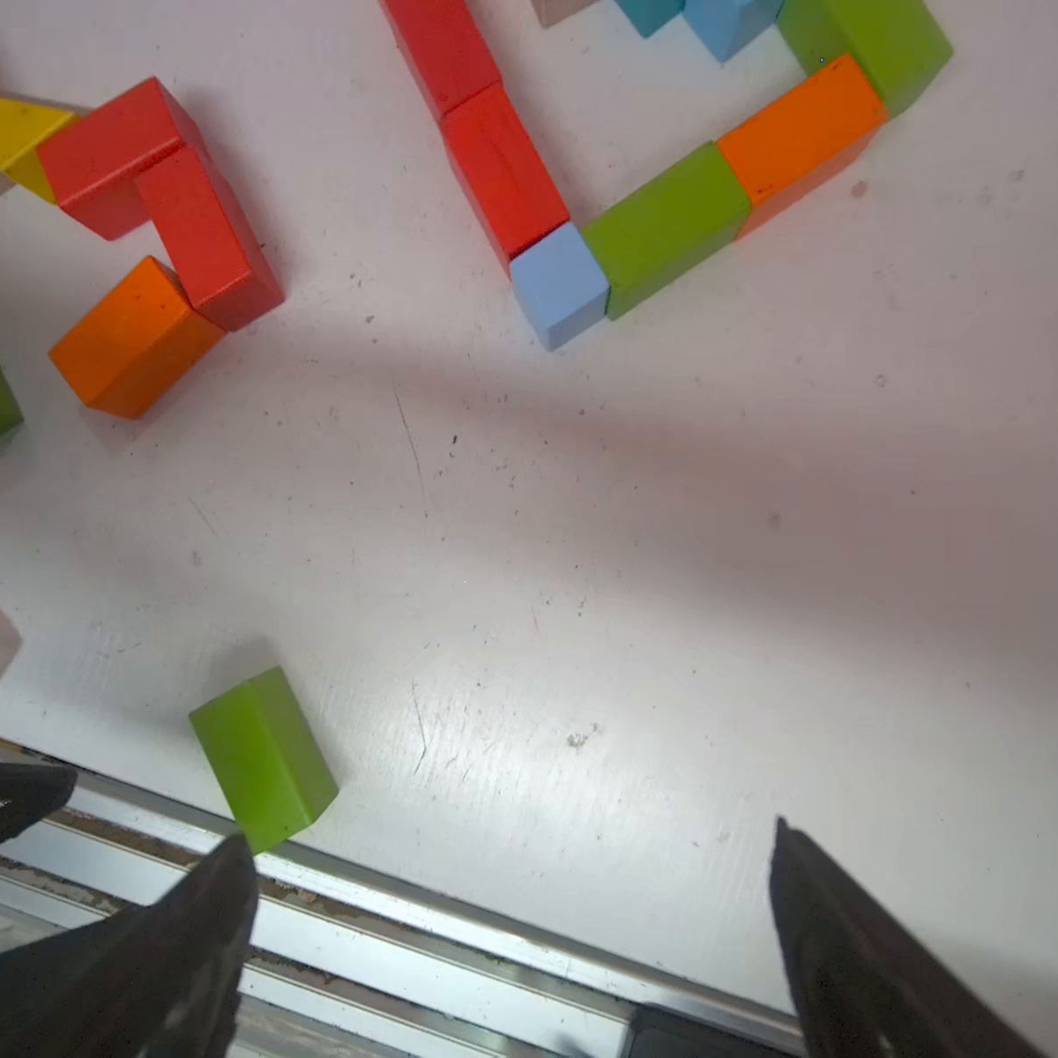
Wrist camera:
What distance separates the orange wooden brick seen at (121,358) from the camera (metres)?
~0.25 metres.
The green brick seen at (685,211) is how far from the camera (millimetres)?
~236 millimetres.
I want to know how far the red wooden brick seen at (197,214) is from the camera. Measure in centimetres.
~25 centimetres.
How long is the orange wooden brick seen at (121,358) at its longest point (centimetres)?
~6 centimetres.
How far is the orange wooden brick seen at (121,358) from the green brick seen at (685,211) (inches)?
~9 inches.
